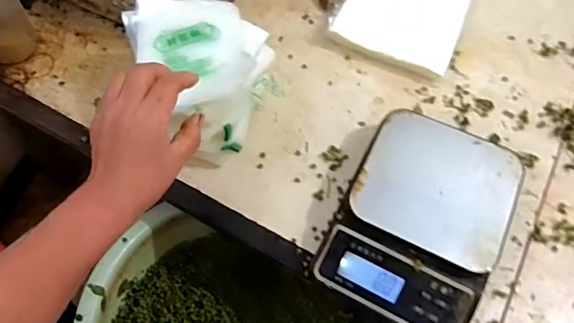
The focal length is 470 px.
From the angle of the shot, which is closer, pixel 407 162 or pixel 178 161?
pixel 178 161

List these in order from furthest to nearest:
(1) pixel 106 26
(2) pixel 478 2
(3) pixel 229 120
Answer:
(2) pixel 478 2 > (1) pixel 106 26 > (3) pixel 229 120

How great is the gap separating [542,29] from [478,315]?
40.6 centimetres

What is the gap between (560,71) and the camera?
25.72 inches

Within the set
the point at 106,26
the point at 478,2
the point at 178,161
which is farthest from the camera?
the point at 478,2

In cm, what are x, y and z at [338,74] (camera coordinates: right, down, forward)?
(6.4, -11.3, 62.5)

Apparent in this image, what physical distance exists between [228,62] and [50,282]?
274 mm

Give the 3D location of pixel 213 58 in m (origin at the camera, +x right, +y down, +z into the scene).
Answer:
(-0.077, -0.108, 0.485)

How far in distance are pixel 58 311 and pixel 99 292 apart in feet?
0.610

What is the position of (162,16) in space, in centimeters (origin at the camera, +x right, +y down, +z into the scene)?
(-13.7, -16.0, 50.1)

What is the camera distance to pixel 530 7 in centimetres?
70.0

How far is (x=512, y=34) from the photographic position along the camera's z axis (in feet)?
2.225

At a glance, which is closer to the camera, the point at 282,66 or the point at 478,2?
the point at 282,66

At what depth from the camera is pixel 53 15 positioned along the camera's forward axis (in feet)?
2.098

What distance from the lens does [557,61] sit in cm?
66.0

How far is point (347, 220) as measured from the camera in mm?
493

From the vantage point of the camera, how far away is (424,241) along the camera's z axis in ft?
1.584

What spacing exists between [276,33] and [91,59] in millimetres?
256

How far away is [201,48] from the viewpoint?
1.612 ft

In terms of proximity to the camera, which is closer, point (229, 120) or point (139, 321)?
point (229, 120)

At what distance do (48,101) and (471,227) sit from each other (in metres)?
0.513

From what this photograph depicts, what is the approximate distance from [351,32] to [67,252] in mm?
450

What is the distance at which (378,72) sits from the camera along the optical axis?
0.632 metres
